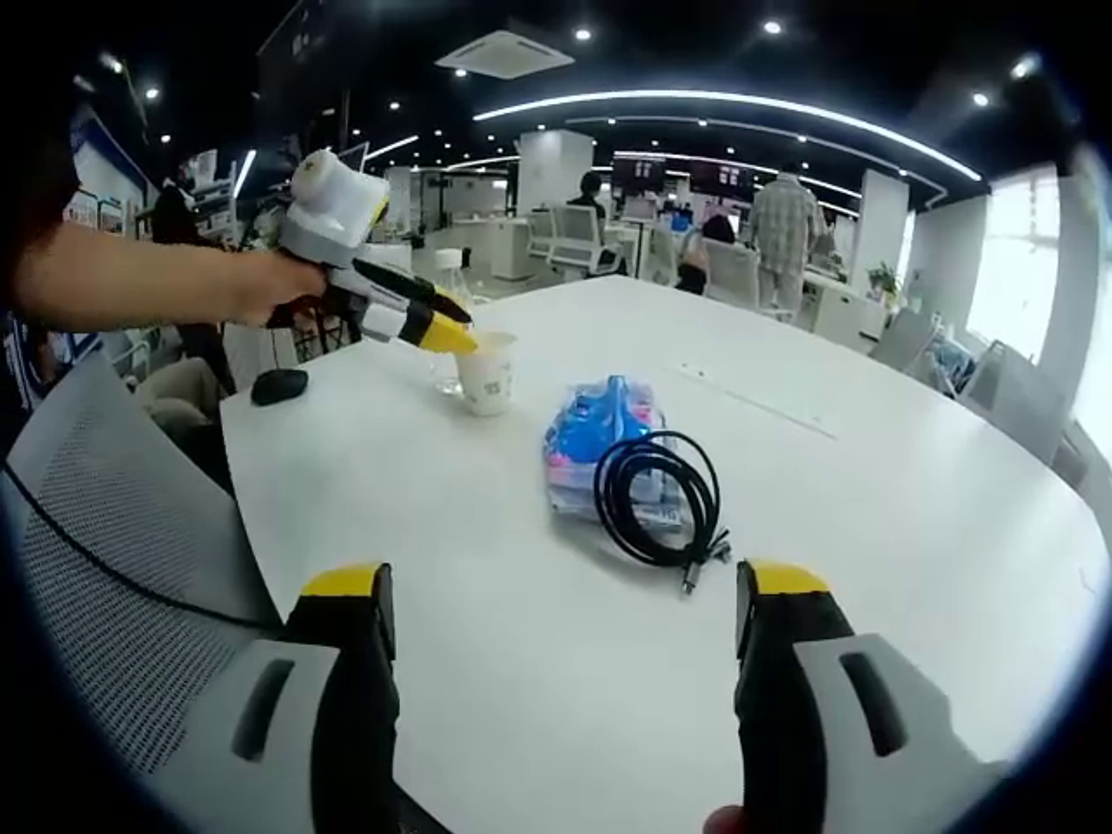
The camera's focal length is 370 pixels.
If the black mouse started tipping sideways toward the cup, which side of the black mouse, left or right as the camera sees it, would need a brace?
Answer:
Right.
If a robot asked for the item further right, in the camera's view, chose wrongly, which did it take, the cup or the black mouse?
Answer:
The black mouse.
